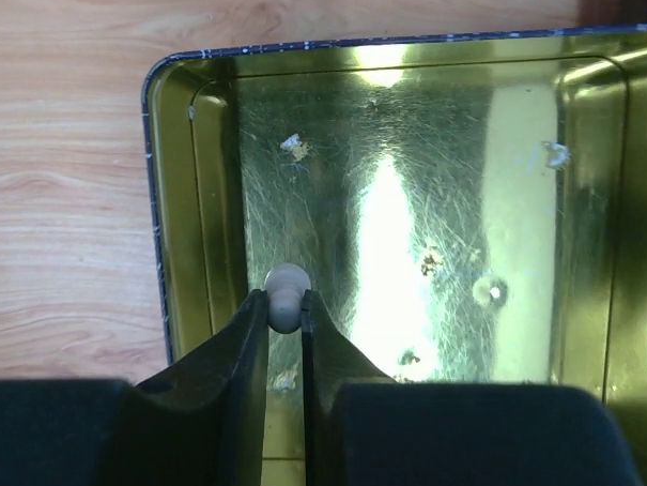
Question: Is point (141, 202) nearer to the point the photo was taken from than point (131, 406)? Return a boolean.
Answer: False

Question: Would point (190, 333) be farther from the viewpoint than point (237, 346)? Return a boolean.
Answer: True

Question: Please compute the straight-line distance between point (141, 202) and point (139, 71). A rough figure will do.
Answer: Estimated: 5 centimeters.

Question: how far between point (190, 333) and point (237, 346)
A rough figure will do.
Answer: Roughly 7 centimeters.

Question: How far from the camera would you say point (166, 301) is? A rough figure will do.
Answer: 15 centimeters, roughly.

